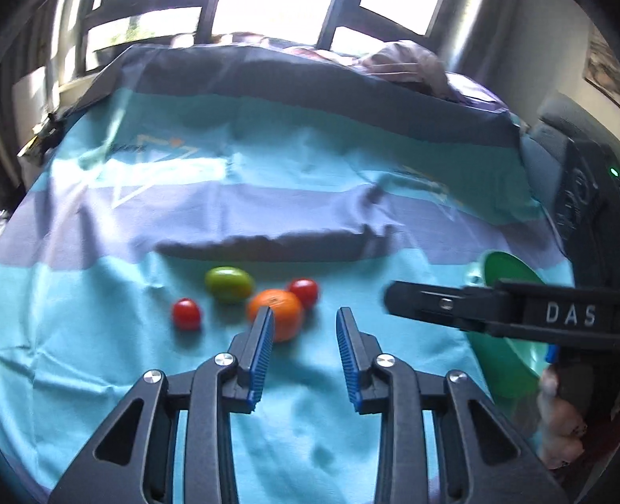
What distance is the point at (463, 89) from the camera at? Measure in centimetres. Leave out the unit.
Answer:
49.0
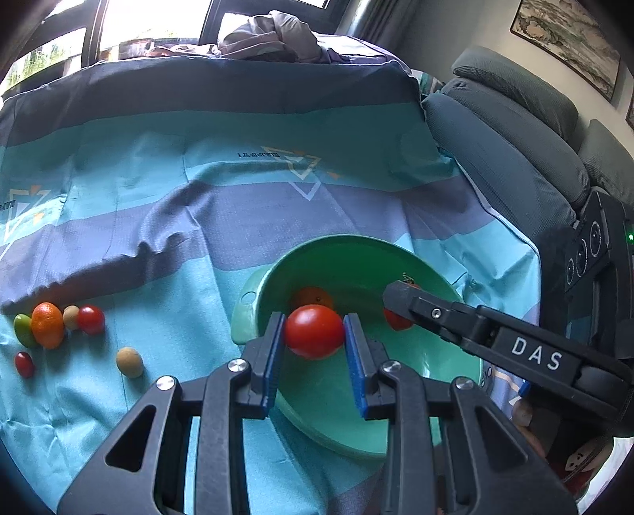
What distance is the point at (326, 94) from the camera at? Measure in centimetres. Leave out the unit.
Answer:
48.2
